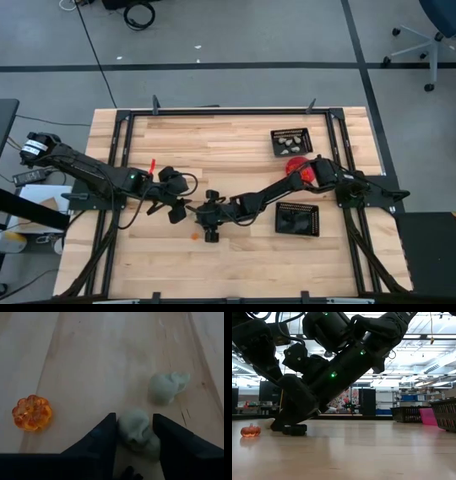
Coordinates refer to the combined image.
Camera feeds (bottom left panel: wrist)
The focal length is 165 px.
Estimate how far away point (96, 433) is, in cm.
7.6
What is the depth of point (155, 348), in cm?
13.6
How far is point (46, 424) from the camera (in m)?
0.10
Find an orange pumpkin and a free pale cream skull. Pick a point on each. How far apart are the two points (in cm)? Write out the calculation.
Orange pumpkin: pixel (31, 412), depth ≈ 9.8 cm
Free pale cream skull: pixel (168, 387), depth ≈ 10.5 cm
Difference across the image ≈ 8.5 cm
Depth difference = 10.5 − 9.8 = 0.7 cm
Straight-line distance = √(difference across the image² + depth difference²) = √(8.5² + 0.7²) = 8.5 cm
